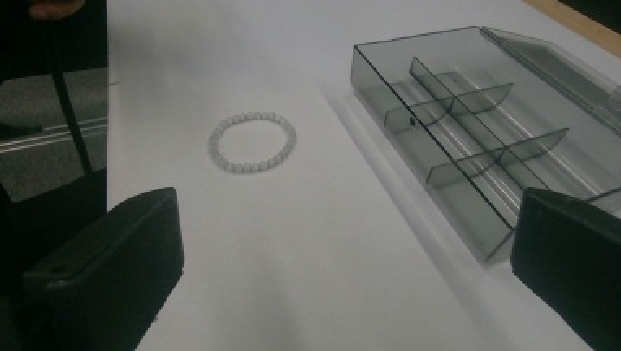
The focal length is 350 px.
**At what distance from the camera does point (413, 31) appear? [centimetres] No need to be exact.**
about 40 centimetres

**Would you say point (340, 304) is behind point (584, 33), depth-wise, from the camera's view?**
no

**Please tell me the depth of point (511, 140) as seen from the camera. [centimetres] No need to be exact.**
about 28 centimetres

